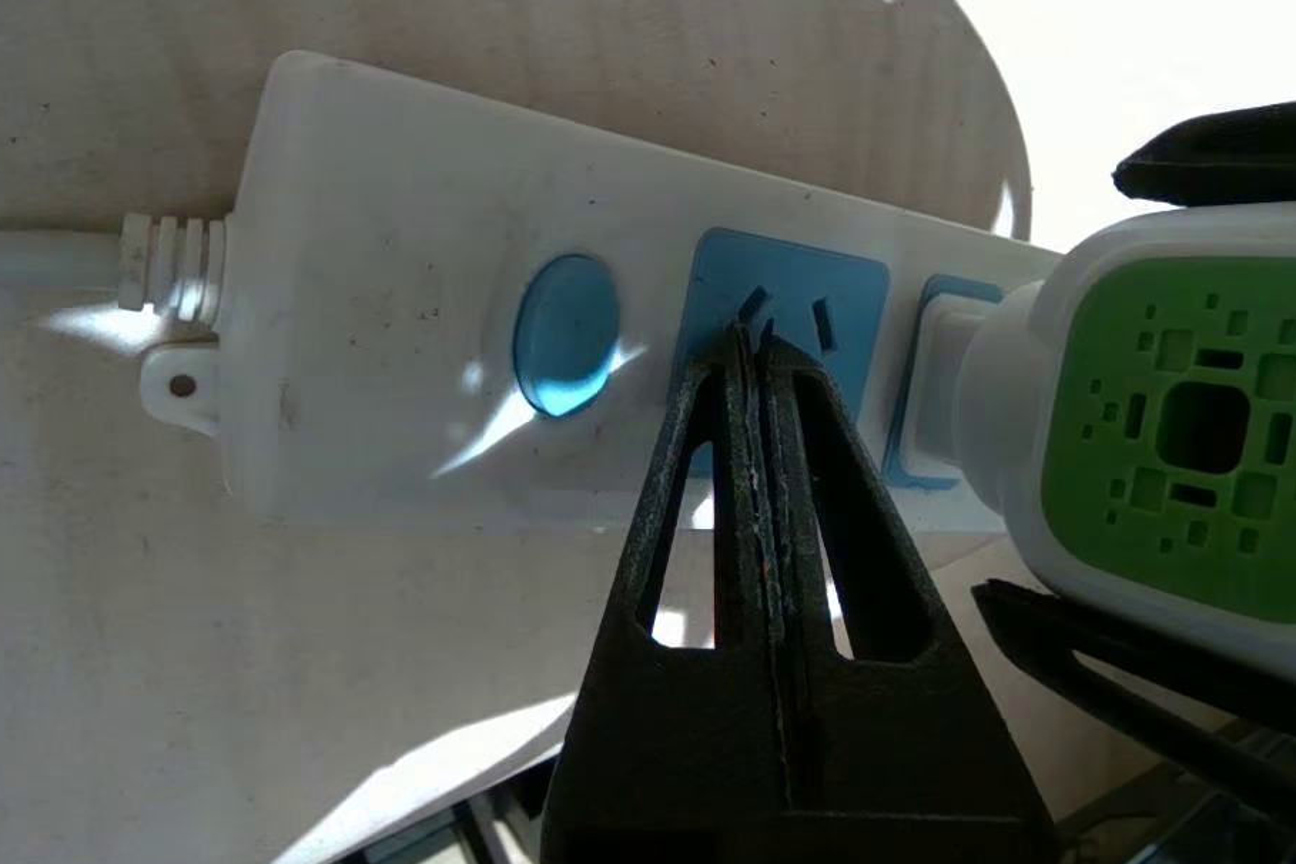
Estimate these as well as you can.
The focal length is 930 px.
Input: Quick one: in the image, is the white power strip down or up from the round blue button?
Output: up
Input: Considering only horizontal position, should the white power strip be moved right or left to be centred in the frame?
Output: right
